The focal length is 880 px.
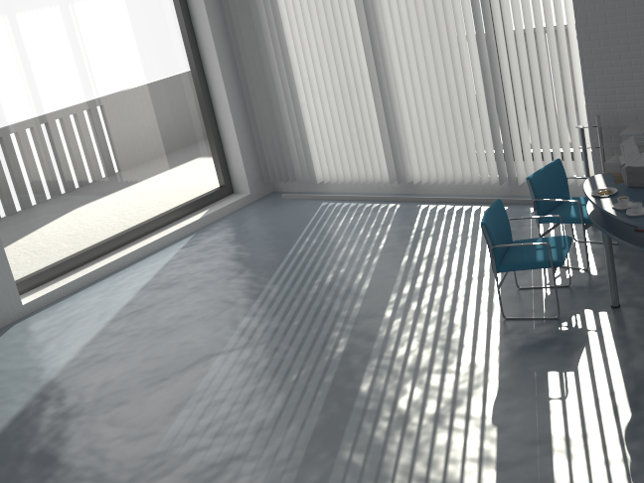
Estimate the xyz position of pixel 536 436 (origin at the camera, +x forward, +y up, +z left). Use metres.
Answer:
(4.61, -1.02, -1.12)

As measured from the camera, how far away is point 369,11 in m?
8.58

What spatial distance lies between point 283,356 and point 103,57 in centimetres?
434

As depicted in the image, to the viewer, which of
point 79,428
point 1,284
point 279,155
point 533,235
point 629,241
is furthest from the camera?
point 279,155

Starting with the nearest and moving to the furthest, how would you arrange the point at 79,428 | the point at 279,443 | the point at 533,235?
1. the point at 279,443
2. the point at 79,428
3. the point at 533,235

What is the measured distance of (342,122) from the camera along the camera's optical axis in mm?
9296

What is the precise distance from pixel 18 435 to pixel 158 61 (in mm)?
4805

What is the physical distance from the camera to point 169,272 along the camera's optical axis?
8485 millimetres

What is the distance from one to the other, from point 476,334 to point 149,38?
5.38 metres

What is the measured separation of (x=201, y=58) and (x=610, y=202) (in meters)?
6.02

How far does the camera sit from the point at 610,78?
719cm

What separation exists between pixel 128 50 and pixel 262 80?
146cm

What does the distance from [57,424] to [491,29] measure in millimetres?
4891

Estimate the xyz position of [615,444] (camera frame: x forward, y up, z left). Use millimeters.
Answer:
(4382, -1021, -1473)

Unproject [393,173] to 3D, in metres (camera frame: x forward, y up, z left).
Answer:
(9.18, 0.71, -0.74)

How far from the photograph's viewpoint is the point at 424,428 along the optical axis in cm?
493

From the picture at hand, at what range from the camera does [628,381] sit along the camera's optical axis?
4.90 meters

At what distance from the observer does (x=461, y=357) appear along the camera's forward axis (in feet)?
18.4

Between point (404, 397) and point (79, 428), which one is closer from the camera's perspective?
point (404, 397)

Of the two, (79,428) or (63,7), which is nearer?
(79,428)

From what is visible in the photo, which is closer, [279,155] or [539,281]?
[539,281]

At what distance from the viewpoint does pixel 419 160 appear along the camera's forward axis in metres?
8.85

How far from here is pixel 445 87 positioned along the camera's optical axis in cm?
843
